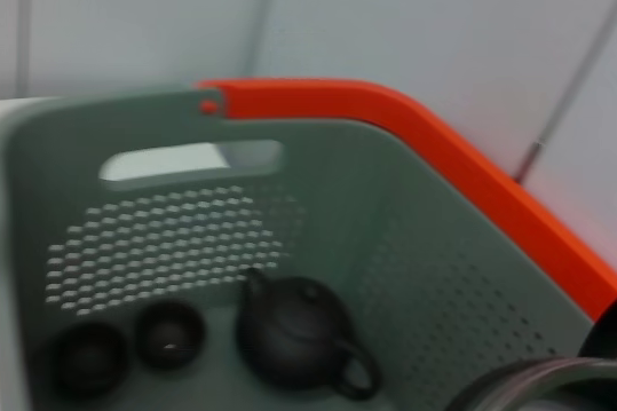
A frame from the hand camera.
Measure the width of the dark teapot from the image. Answer in metres. A rough figure will do. around 0.08 meters
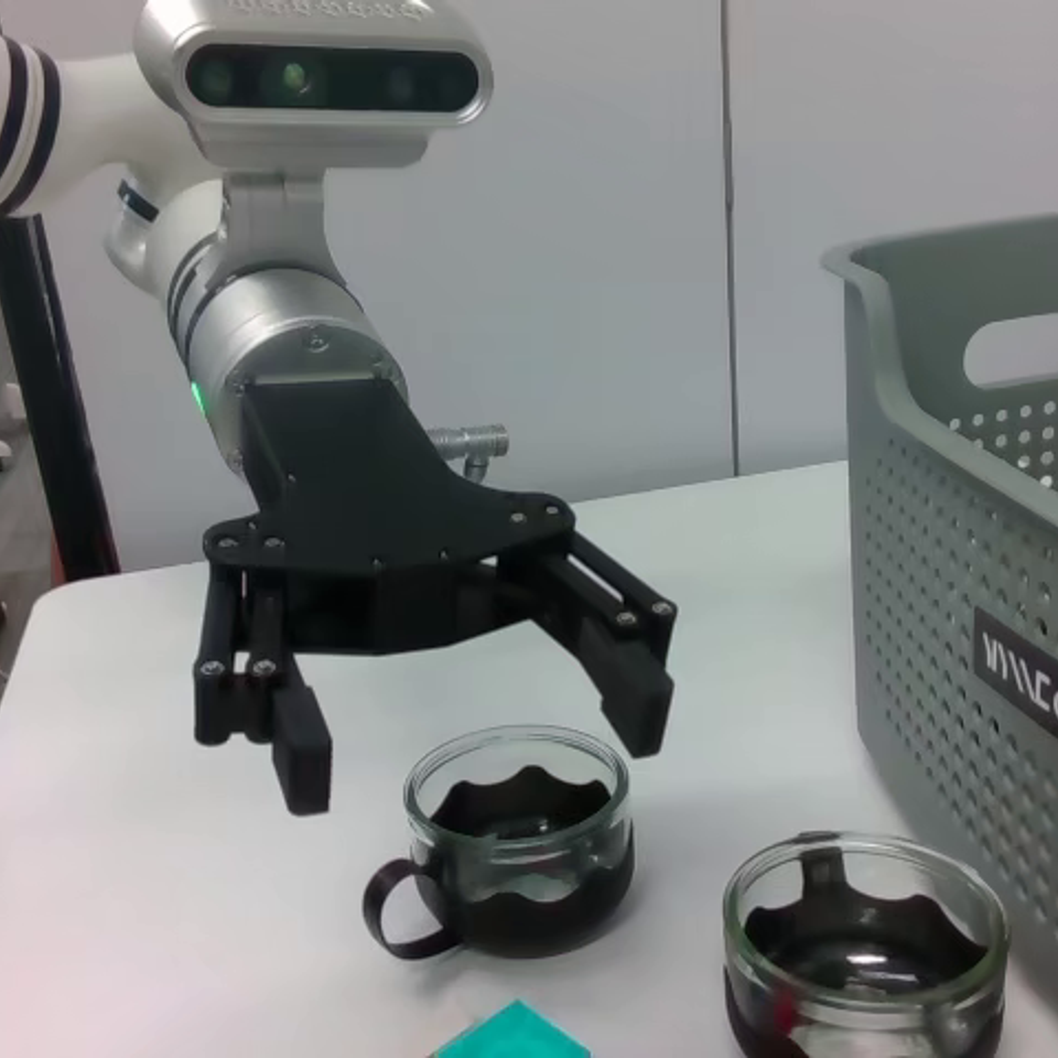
Measure the width of the dark teacup @ (x=521, y=860) from the image. Answer in metres. A rough figure will do. around 0.07 meters
